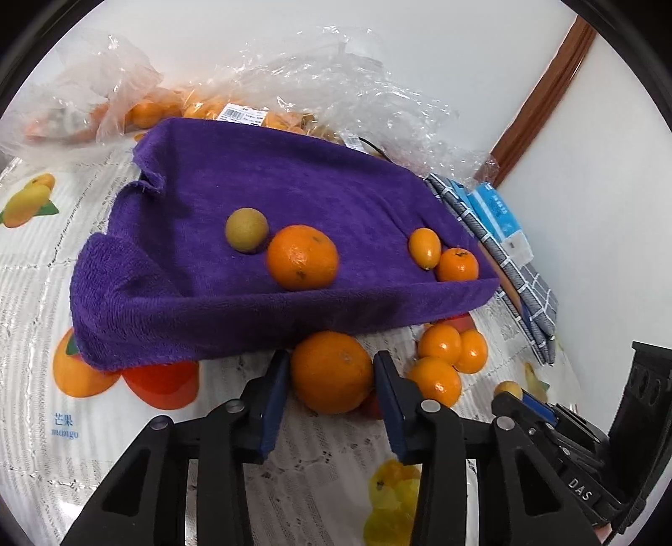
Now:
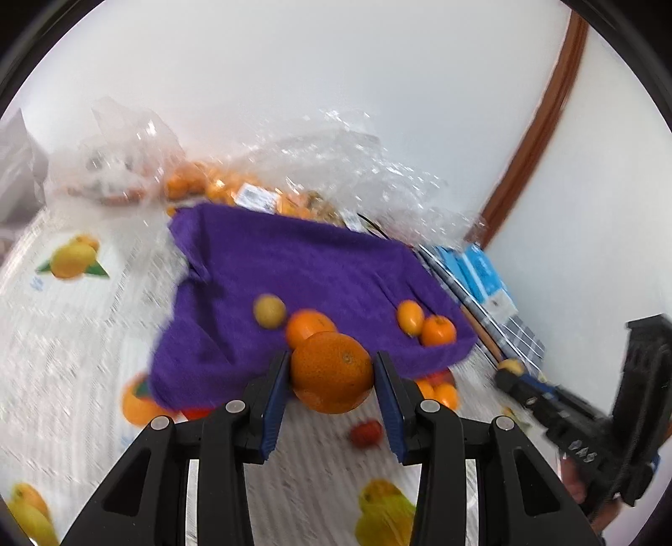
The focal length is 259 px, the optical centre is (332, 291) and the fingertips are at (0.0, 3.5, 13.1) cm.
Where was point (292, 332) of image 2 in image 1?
[274, 253]
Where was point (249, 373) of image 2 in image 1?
[212, 310]
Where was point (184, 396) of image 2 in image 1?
[116, 349]
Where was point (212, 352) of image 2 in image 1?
[153, 281]
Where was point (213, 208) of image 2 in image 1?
[186, 123]
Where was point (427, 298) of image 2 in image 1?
[442, 231]
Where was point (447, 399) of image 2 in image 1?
[475, 348]
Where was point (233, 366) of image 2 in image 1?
[187, 300]
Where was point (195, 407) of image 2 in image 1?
[135, 362]
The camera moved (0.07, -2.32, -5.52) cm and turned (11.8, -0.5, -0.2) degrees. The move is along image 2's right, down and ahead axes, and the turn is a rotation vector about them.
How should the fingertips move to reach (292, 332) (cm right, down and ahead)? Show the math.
Same point in image 1: (274, 253)
Lens distortion: small
Corrected for the turn = (274, 253) rotated by (-11.8, 0.5, 0.2) degrees = (277, 306)
Shift in y = 306 − 332 = -26 px
Pixels from centre = 306 − 291 = 15 px
Depth = (focal length × move down − pixels from centre × move ahead) / shift = (259 × (-2.32) − 15 × (-5.52)) / (-26) = (-600.88 − (-82.8)) / (-26) = -518.08 / (-26) = 19.9 cm
Right of the camera = (x − centre x) × depth / focal length = (292 − 332) × 19.9 / 259 = -3.1 cm
Down from the camera = (y − centre y) × depth / focal length = (332 − 291) × 19.9 / 259 = 3.2 cm
From the fingertips = (right, down, depth) − fingertips = (-3.1, 3.2, 19.9) − (0.0, 3.5, 13.1) = (-3.1, -0.3, 6.8) cm
Is that point where the fingertips would close? no
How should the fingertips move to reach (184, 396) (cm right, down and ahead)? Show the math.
Same point in image 1: (116, 349)
Lens distortion: too large to triangulate
Estimated depth ≈ 12.7 cm
Right of the camera ≈ -8.8 cm
Down from the camera ≈ 6.3 cm
From the fingertips = (right, down, depth) − fingertips = (-8.8, 6.3, 12.7) − (0.0, 3.5, 13.1) = (-8.8, 2.8, -0.4) cm
Is that point where the fingertips would close? no
